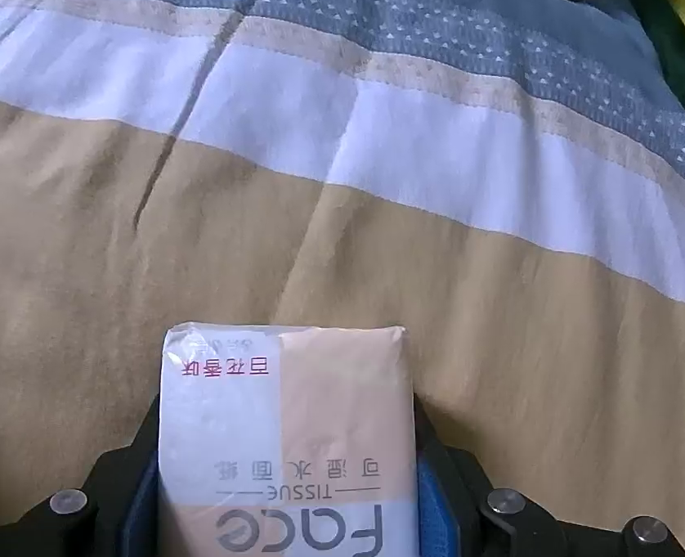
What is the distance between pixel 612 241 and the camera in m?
0.173

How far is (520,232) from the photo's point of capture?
0.163 meters

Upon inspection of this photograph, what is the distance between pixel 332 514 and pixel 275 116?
127 millimetres

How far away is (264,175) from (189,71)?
5.4 cm

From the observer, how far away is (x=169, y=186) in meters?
0.145

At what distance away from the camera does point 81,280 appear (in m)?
0.127

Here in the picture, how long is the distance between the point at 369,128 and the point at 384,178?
0.022 m

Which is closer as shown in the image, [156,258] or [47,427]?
[47,427]

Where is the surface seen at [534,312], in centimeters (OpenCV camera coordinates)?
(6.0, 1.0, 15.1)

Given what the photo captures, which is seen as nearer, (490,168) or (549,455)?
(549,455)

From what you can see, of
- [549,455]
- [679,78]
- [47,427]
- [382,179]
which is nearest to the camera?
[47,427]

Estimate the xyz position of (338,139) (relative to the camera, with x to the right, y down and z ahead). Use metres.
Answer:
(-0.001, -0.046, 0.165)

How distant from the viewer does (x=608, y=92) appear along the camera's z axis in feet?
0.715

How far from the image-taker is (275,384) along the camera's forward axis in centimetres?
9.3

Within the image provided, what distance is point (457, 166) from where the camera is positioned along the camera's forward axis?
6.68 inches

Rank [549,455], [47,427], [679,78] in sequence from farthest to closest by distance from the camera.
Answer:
1. [679,78]
2. [549,455]
3. [47,427]

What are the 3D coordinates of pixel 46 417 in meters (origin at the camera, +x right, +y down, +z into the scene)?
(-0.074, 0.035, 0.109)

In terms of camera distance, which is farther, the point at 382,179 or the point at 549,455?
the point at 382,179

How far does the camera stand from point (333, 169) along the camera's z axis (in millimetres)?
159

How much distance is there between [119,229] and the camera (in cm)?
13.6

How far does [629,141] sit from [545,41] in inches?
2.55

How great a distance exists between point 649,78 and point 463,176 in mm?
176

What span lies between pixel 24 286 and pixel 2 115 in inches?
2.72
